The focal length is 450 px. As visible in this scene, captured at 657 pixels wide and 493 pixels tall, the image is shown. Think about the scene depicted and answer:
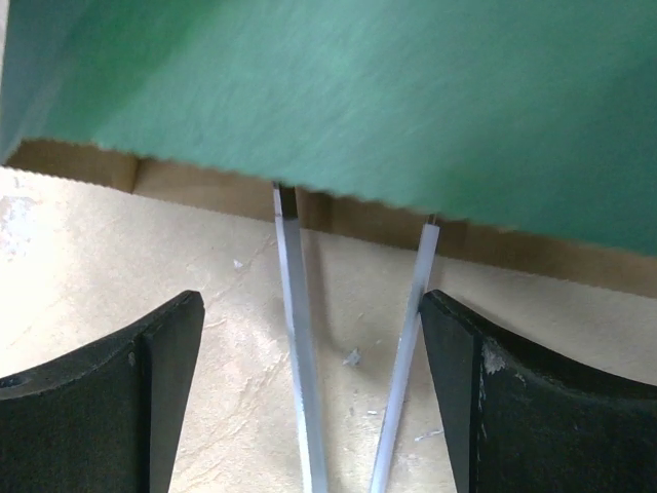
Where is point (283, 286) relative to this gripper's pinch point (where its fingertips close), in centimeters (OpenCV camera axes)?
(-1.3, -0.1, 3.6)

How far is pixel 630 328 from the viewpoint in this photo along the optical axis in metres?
0.15

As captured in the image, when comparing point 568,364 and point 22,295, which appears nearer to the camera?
point 568,364

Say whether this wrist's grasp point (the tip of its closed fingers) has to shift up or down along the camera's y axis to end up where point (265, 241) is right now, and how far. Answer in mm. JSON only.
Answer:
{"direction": "up", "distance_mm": 20}

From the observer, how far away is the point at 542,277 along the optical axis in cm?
16.1

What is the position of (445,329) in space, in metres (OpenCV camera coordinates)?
(0.032, 0.023, 0.124)

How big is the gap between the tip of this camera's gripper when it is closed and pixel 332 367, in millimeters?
47

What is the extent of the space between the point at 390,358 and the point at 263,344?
5.5cm

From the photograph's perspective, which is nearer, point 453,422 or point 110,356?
point 110,356

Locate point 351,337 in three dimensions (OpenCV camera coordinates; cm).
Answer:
(0.9, 3.7, 18.1)

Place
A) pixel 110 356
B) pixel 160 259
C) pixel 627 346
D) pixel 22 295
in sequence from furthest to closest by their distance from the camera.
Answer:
pixel 22 295
pixel 160 259
pixel 627 346
pixel 110 356

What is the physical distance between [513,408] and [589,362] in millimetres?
95

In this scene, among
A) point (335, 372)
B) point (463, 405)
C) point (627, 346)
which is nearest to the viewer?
point (463, 405)

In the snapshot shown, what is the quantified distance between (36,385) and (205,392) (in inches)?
5.45

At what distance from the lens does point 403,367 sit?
0.574 feet

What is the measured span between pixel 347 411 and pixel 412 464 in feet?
0.10

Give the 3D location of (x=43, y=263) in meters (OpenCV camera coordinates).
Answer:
(-0.150, 0.009, 0.227)

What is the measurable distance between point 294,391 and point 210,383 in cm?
4.1

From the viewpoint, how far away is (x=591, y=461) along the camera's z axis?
0.201ft

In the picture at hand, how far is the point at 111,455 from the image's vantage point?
0.08 m

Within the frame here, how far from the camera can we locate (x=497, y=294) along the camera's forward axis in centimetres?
16.6

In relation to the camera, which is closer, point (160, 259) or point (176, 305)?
point (176, 305)

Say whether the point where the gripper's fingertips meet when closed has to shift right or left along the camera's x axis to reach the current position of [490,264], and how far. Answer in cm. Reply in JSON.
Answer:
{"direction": "right", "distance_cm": 6.6}

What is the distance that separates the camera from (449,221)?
17.1 centimetres

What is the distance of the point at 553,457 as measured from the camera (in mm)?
69

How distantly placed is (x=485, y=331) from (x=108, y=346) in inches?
3.35

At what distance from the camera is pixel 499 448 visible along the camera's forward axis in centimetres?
8.8
